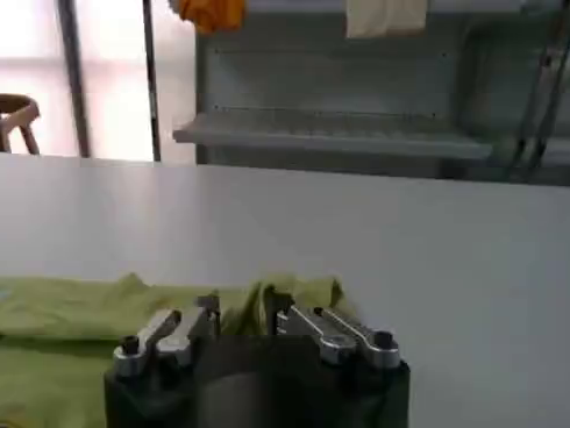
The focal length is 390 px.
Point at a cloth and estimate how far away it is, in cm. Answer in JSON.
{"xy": [378, 18], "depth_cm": 95.7}
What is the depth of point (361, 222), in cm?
43.7
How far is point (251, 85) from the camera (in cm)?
143.2
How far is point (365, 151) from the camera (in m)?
1.086
